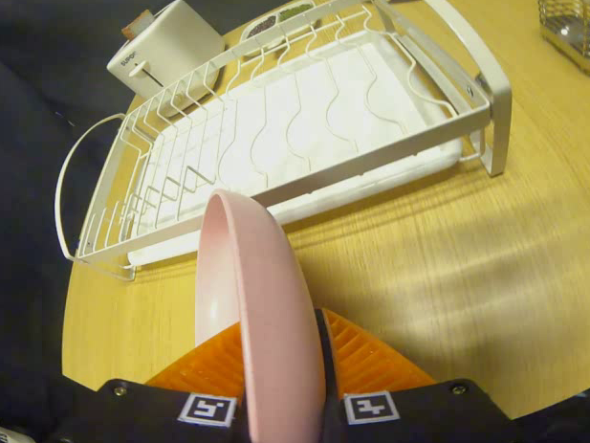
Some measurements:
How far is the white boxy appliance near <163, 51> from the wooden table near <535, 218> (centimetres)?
Approximately 48.7 centimetres
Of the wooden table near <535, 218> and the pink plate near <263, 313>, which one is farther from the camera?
The wooden table
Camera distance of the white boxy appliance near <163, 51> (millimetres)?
Approximately 357 millimetres
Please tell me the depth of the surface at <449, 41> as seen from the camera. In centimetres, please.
Approximately 26.4 centimetres
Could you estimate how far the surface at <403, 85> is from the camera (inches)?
Approximately 10.6 inches
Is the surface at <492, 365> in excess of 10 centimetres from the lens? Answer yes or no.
Yes
